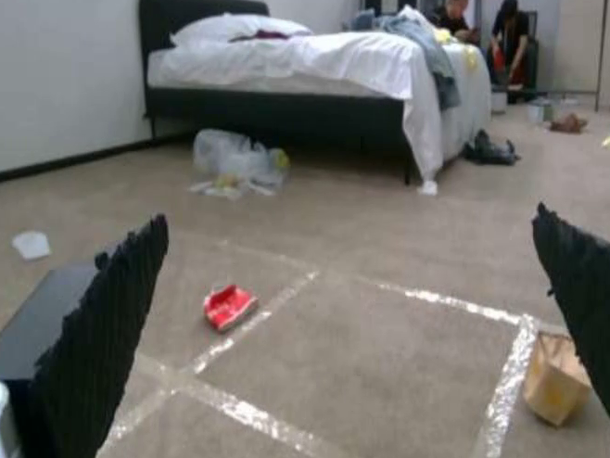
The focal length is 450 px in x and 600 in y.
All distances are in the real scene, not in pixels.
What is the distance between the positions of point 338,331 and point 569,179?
5.964 ft

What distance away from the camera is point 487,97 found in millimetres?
3315

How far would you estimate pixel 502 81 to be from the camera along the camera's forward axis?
204.63 inches

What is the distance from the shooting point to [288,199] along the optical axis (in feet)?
6.88

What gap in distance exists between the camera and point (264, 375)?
3.227ft

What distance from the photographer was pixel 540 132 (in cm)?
353.1

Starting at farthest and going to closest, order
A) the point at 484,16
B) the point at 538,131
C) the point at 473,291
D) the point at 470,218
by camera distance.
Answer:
the point at 484,16 > the point at 538,131 > the point at 470,218 > the point at 473,291

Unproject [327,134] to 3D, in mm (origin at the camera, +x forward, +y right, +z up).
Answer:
(2512, 128, 393)

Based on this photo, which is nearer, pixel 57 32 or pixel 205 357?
pixel 205 357

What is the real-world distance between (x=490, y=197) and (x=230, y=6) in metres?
2.56

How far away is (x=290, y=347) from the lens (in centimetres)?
107.2

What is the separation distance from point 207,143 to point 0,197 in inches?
40.32

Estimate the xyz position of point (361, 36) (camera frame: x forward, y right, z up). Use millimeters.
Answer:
(2381, 298, 764)

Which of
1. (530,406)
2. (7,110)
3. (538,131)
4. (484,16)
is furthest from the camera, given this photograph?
(484,16)

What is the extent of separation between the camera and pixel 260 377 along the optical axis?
971 millimetres

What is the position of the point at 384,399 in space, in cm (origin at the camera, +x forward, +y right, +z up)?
(90.0, 16.0, -25.6)

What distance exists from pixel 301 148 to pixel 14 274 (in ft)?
6.29

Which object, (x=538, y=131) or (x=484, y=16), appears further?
(x=484, y=16)

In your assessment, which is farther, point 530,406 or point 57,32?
point 57,32

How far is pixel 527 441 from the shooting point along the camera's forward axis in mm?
785

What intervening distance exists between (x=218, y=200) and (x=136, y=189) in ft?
1.59

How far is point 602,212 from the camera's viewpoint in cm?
185.0

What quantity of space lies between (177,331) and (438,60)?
1.78 meters
